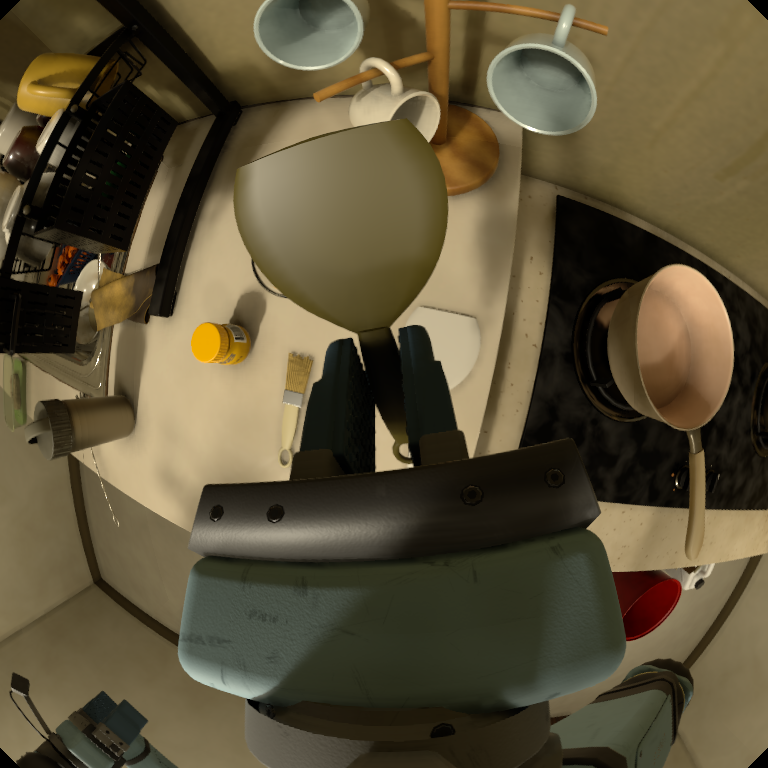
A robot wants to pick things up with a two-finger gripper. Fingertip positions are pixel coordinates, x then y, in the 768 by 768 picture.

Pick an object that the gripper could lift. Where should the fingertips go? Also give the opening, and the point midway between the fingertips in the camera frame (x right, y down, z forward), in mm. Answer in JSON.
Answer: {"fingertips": [[221, 373], [227, 314]], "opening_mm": 62, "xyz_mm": [-166, -42, 302]}

